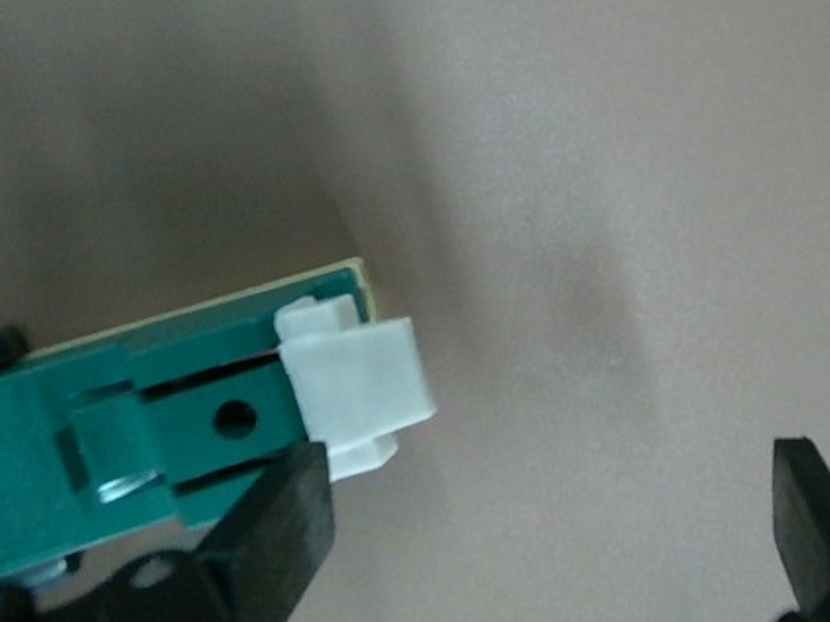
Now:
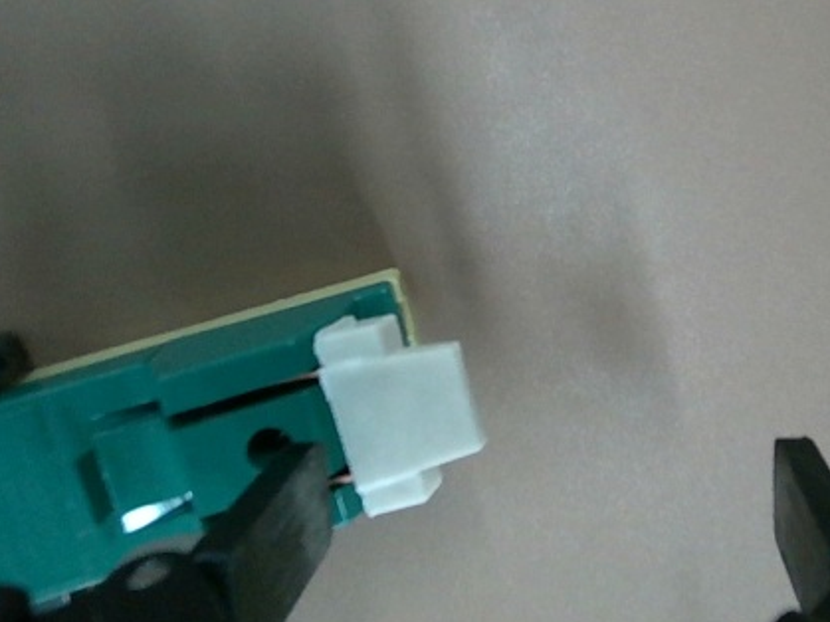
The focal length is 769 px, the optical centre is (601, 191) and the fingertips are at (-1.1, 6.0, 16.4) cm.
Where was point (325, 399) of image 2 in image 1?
[285, 372]
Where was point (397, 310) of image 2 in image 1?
[356, 292]
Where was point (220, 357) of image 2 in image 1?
[188, 335]
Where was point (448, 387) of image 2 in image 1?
[399, 358]
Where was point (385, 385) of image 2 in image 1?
[340, 358]
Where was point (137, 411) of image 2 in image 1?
[112, 389]
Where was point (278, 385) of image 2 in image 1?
[242, 361]
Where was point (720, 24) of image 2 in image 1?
[665, 24]
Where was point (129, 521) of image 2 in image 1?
[106, 493]
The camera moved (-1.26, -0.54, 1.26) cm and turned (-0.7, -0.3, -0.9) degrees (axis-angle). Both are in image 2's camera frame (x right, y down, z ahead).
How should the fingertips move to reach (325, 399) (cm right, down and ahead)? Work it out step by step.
Match in image 1: (285, 372)
Lens distortion: small
Without the rotation = (285, 372) rotated by (0.7, 0.3, 0.9) degrees = (288, 357)
Shift in y = 357 - 399 = -42 px
Pixels from centre = 357 - 191 = 166 px
Depth = (focal length · move down - pixels from centre · move ahead) / shift = (769 · (-0.54) - 166 · 1.26) / (-42) = (-415.26 - 209.16) / (-42) = -624.42 / (-42) = 14.9 cm
Right of the camera = (x - centre x) · depth / focal length = (325 - 601) · 14.9 / 769 = -5.3 cm
Down from the camera = (y - centre y) · depth / focal length = (399 - 191) · 14.9 / 769 = 4.0 cm
Offset = (right, down, depth) - fingertips = (-5.3, 4.0, 14.9) - (-1.1, 6.0, 16.4) = (-4.2, -2.0, -1.5) cm
Would closing now pinch that exact spot? no
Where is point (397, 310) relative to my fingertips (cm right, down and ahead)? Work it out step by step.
Match in image 1: (356, 292)
Lens distortion: small
Without the rotation = (356, 292) rotated by (0.7, 0.3, 0.9) degrees = (359, 278)
Shift in x = 359 - 397 = -38 px
Pixels from centre = 359 - 601 = -242 px
Depth = (focal length · move right - pixels from centre · move ahead) / shift = (769 · (-1.26) - (-242) · 1.26) / (-38) = (-968.94 - (-304.92)) / (-38) = -664.02 / (-38) = 17.5 cm
Right of the camera = (x - centre x) · depth / focal length = (397 - 601) · 17.5 / 769 = -4.6 cm
Down from the camera = (y - centre y) · depth / focal length = (310 - 191) · 17.5 / 769 = 2.7 cm
Offset = (right, down, depth) - fingertips = (-4.6, 2.7, 17.5) - (-1.1, 6.0, 16.4) = (-3.5, -3.3, 1.1) cm
Would closing now pinch that exact spot? no
